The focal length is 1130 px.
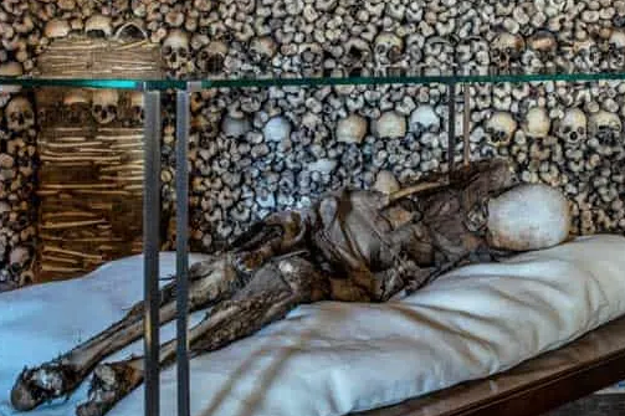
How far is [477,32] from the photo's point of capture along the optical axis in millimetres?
4132

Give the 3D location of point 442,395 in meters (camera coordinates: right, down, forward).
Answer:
(0.21, 0.30, 1.81)

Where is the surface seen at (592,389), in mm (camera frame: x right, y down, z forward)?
(508, 332, 2031)

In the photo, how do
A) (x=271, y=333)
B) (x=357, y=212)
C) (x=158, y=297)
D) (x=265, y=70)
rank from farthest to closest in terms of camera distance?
(x=265, y=70) > (x=357, y=212) > (x=271, y=333) > (x=158, y=297)

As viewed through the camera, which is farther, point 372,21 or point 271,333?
point 372,21

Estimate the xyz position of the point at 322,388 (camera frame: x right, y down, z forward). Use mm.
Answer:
(16, 260, 1663)

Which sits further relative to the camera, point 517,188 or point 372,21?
point 372,21

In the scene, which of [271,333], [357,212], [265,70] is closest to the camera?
[271,333]

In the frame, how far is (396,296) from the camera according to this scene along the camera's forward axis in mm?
2194

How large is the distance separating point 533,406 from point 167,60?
258 cm

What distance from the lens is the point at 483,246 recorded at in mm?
2375

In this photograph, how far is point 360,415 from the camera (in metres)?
1.73

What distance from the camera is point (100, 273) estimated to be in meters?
2.23

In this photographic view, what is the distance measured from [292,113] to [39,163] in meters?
0.91

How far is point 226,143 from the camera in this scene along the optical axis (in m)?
4.17

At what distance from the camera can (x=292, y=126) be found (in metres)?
4.16

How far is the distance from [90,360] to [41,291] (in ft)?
1.37

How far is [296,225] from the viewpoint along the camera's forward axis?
2160 mm

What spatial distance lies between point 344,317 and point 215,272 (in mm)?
224

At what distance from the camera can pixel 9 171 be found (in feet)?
13.6

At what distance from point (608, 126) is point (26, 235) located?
2.13 metres

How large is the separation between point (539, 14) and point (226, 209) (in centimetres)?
135

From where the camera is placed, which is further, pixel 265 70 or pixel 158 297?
pixel 265 70
